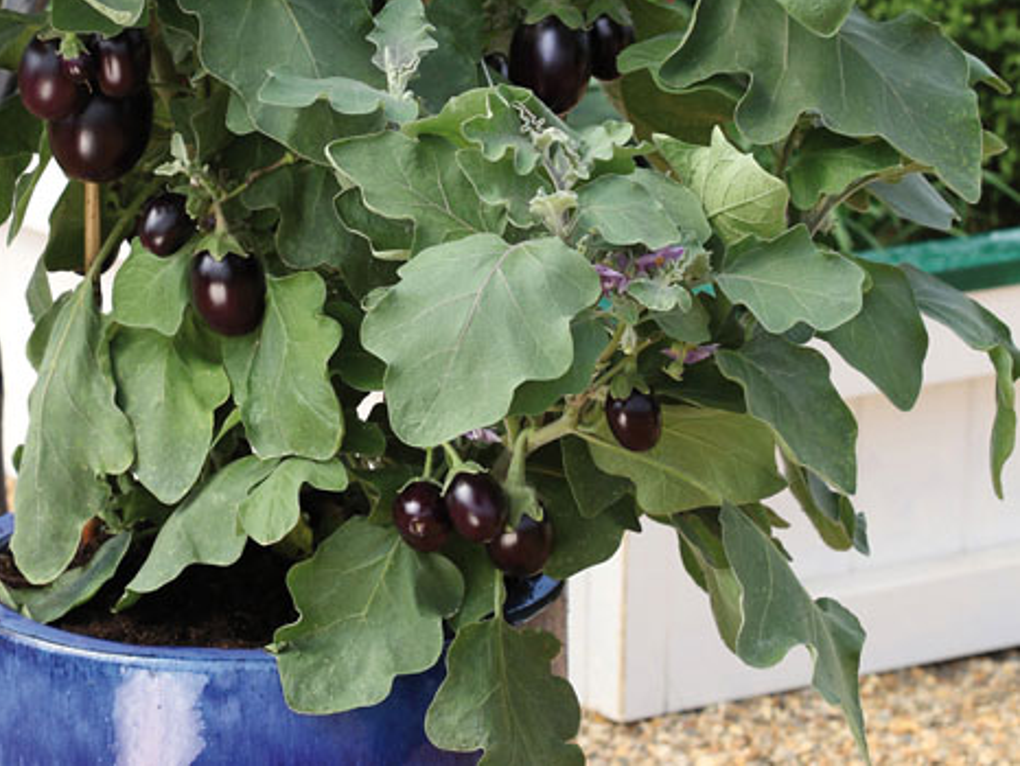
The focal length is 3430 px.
Q: Camera-to-glossy purple fruit at pixel (103, 136) range? Tell me briefly.
A: It's about 195 cm away.
Q: Give the depth of the pot rim relative to the camera. Tell me briefly.
A: It's 198 cm away.
Q: What is the distance between the camera and the green lobed leaf at pixel (837, 79)? Tell me briefly.
A: I'd say 193 cm.
Q: Say whether the cluster of aubergines at pixel (114, 145) is located less than 110 cm from the camera that shot this. Yes or no?
A: no
Q: If I'm looking through this camera, how far away is point (712, 445)? Tell me briefly.
A: I'd say 194 cm.
